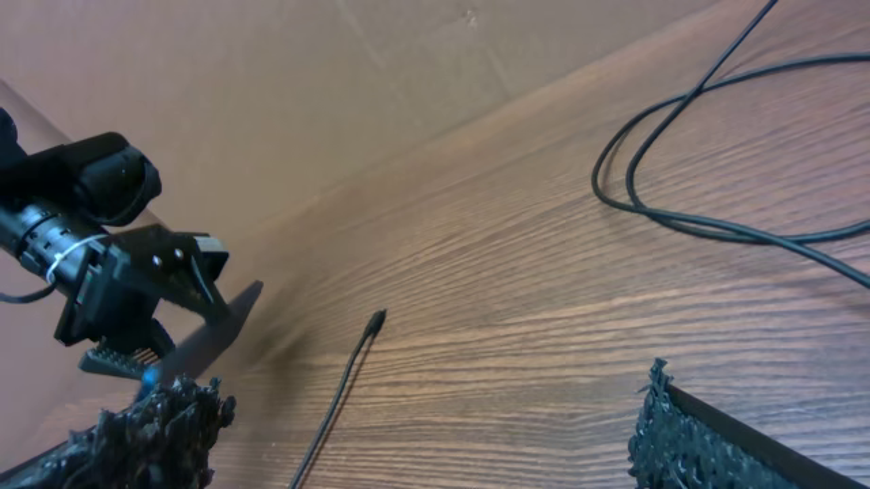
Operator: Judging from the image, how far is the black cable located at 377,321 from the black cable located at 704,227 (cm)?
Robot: 26.1 cm.
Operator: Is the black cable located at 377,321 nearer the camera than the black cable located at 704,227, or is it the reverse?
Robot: The black cable located at 704,227.
